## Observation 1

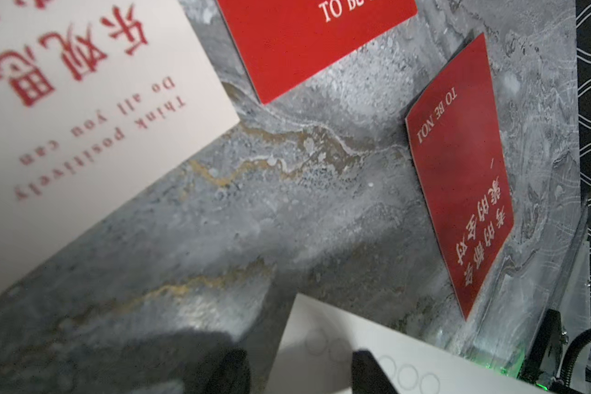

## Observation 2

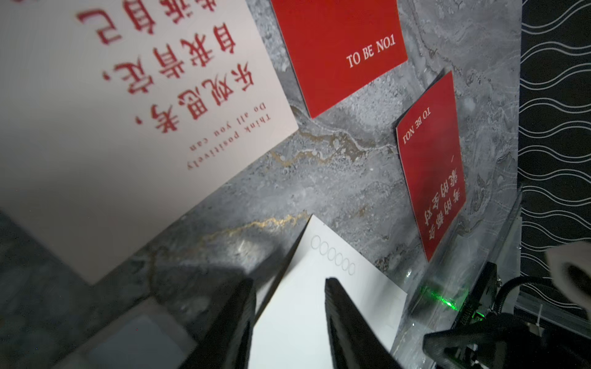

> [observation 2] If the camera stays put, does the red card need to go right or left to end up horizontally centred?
left
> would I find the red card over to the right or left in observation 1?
right
